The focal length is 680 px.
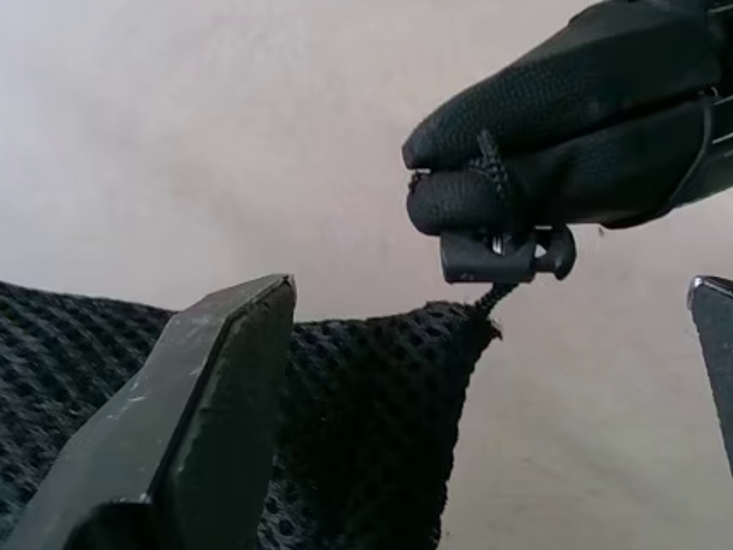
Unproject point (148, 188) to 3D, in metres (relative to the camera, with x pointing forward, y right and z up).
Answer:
(0.205, -0.064, 0.026)

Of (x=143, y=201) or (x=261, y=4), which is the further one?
(x=261, y=4)

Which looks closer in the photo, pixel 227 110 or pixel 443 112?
pixel 443 112

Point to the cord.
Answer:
(491,298)

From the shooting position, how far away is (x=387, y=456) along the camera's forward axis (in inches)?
4.26

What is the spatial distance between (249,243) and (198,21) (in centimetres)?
9.6

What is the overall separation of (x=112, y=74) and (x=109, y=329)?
13.6 centimetres

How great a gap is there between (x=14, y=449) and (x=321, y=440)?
0.140ft

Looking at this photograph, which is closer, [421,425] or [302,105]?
[421,425]

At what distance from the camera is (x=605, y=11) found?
10.8 cm

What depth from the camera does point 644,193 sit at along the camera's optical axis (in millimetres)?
102

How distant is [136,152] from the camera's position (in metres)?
0.21

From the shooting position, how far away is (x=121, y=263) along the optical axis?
0.19 meters

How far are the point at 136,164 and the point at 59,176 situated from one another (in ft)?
0.07

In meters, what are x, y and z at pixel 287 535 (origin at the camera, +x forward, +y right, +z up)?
(0.101, -0.011, -0.038)

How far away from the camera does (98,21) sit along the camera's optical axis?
230 millimetres

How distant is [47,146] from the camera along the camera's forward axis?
0.20m

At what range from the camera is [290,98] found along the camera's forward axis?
24.8 centimetres
